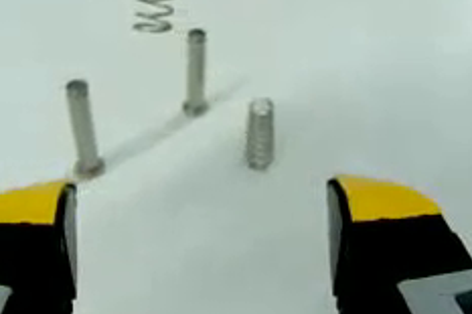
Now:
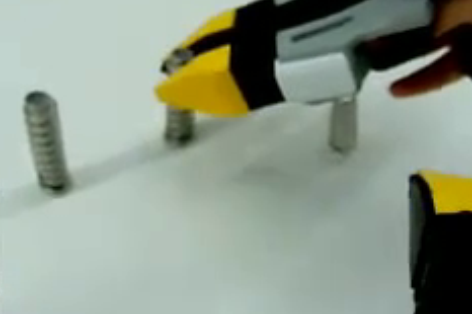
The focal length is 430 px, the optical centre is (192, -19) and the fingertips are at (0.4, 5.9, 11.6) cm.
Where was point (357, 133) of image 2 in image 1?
[273, 148]
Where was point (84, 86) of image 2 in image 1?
[4, 119]
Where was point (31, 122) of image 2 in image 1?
out of view
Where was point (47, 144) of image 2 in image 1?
out of view
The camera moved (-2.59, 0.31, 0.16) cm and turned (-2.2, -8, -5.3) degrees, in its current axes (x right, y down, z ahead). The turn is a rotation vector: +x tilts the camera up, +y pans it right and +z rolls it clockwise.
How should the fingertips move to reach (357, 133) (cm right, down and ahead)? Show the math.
Match in image 1: (273, 148)
Lens distortion: too large to triangulate
Depth ≈ 23.9 cm
Right of the camera ≈ 10.1 cm
Down from the camera ≈ 9.3 cm
From the fingertips = (right, down, depth) − fingertips = (10.1, 9.3, 23.9) − (0.4, 5.9, 11.6) = (9.7, 3.4, 12.3) cm
Between the fingers? no
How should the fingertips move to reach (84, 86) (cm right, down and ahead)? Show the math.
Match in image 1: (4, 119)
Lens distortion: too large to triangulate
Depth ≈ 27.0 cm
Right of the camera ≈ -7.1 cm
Down from the camera ≈ 6.8 cm
From the fingertips = (right, down, depth) − fingertips = (-7.1, 6.8, 27.0) − (0.4, 5.9, 11.6) = (-7.5, 0.9, 15.4) cm
Between the fingers? no
